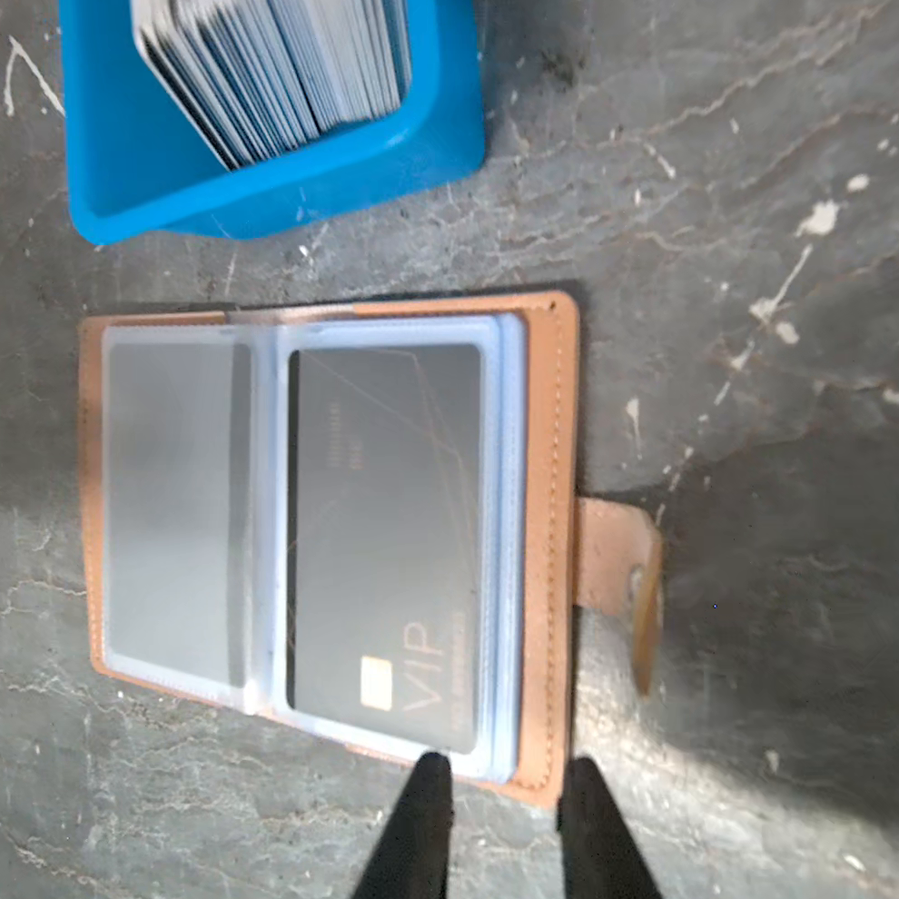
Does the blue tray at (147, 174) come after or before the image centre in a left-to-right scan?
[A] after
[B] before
[B] before

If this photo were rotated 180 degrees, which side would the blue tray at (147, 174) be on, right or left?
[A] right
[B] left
[A] right

